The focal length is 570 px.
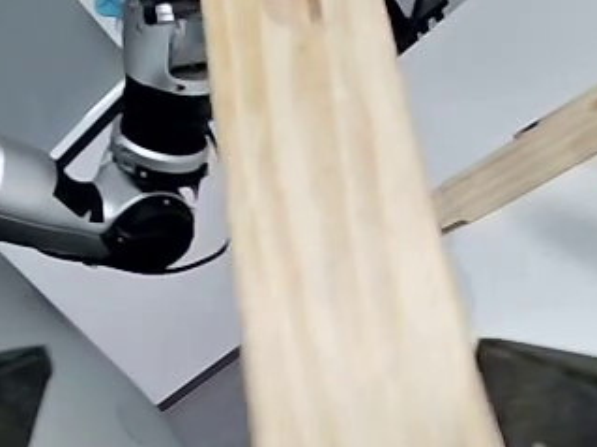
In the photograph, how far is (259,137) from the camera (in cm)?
10.2

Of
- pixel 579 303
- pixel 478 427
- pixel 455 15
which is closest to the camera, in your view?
pixel 478 427

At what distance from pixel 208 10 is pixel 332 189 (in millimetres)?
42

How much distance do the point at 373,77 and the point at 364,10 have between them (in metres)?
0.013

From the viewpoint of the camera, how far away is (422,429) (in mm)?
85

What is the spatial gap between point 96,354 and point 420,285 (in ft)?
0.616

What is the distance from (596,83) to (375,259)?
1.262ft

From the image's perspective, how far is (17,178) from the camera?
34.7 centimetres

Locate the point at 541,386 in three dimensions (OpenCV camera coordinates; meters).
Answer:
(0.035, 0.023, 0.083)

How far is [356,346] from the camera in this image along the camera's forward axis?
9.0 centimetres

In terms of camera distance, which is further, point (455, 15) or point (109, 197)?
point (455, 15)

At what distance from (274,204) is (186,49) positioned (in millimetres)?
256

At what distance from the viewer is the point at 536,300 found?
29.2cm

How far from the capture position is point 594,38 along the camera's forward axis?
0.473m

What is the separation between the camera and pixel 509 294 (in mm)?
307

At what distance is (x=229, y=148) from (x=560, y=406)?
6.5 cm

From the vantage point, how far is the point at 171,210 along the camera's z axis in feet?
1.336

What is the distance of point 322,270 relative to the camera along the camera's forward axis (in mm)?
94

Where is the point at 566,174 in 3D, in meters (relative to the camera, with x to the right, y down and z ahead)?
(0.154, -0.025, 0.363)

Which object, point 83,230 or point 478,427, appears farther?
point 83,230

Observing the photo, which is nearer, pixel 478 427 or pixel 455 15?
pixel 478 427

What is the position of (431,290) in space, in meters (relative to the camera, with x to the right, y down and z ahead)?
(0.022, 0.011, 0.096)

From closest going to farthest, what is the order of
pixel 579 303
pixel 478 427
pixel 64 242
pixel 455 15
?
1. pixel 478 427
2. pixel 579 303
3. pixel 64 242
4. pixel 455 15
